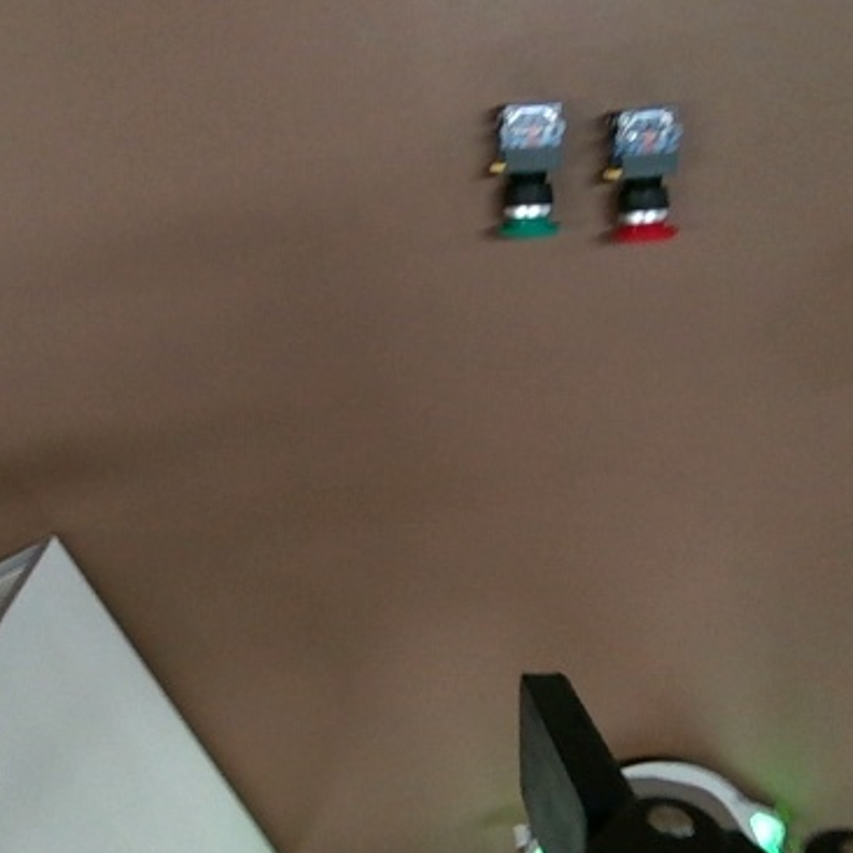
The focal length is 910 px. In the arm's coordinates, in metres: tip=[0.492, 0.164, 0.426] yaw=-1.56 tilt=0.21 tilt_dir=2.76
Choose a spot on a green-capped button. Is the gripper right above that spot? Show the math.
Green-capped button: at (525, 171)
Going straight down, the gripper lands at: (345, 252)
Offset right in the picture ≈ 0.108 m
Offset up in the picture ≈ 0.053 m
Picture right, in the arm's axes = (cos(yaw), sin(yaw)) = (cos(-1.56), sin(-1.56)) = (0.011, -1.000)
Picture up, in the arm's axes = (-sin(yaw), cos(yaw)) = (1.000, 0.011)
Move = offset right × picture right + offset up × picture up = 0.108 × (0.011, -1.000) + 0.053 × (1.000, 0.011) = (0.054, -0.107) m
Goal = tip + move = (0.492, 0.164) + (0.054, -0.107) = (0.546, 0.057) m
Length of the move = √(0.054² + (-0.107)²) = 0.120 m
Lined up (within 0.02 m)? 0.120 ≥ 0.02, so no
